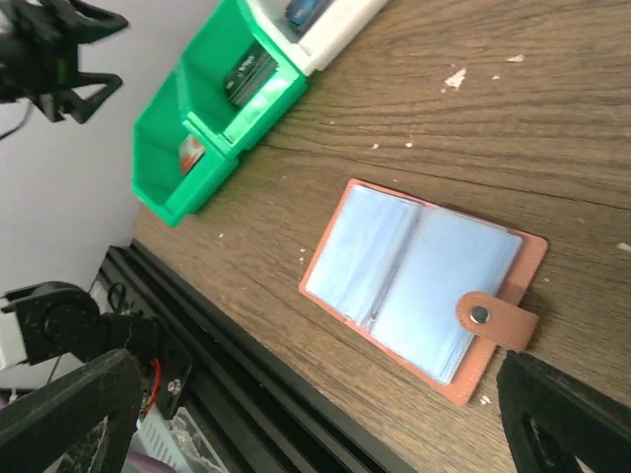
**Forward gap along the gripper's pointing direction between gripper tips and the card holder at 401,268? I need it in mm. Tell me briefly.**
Looks like 154 millimeters.

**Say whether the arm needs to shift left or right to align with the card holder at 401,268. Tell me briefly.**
Right!

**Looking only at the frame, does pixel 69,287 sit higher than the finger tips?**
Yes.

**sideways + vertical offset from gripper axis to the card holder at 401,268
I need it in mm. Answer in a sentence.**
Move the gripper 56 millimeters to the right and 58 millimeters down.

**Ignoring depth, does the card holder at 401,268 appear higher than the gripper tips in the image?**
Yes.

